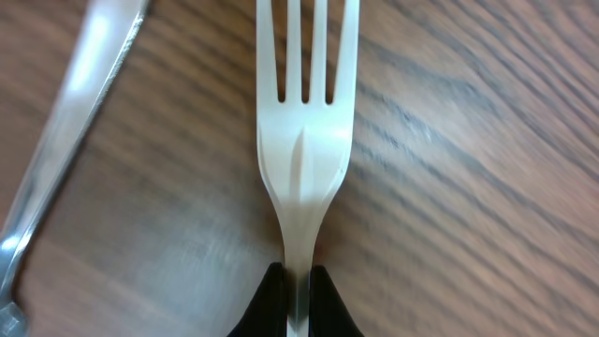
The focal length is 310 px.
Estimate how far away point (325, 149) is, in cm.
9.0
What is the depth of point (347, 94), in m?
0.09
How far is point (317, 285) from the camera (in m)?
0.08
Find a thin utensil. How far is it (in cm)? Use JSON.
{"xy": [113, 19], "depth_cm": 8.5}
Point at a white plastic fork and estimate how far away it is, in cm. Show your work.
Pixel: (304, 129)
Endpoints: (260, 168), (346, 168)
Apparent size = 346 - 260 = 86 px
Real size ~ 2.6 cm
Depth = focal length * real size / apparent size = 310 * 2.6 / 86 = 9.4 cm
